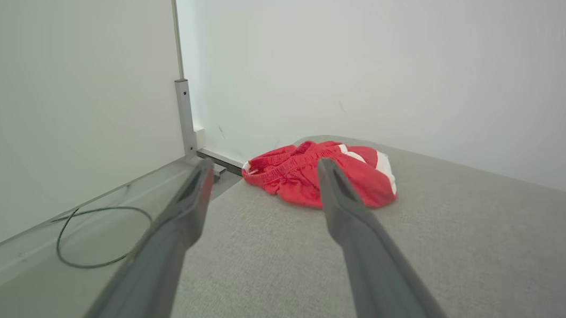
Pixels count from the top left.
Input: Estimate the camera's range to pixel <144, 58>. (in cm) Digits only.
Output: 78.1
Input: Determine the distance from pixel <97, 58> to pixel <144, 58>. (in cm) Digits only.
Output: 14.6
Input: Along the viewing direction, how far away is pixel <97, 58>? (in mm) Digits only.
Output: 663
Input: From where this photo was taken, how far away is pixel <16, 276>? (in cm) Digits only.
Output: 60.6
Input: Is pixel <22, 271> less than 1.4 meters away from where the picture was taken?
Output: yep
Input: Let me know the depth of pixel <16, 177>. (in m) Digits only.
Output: 0.569
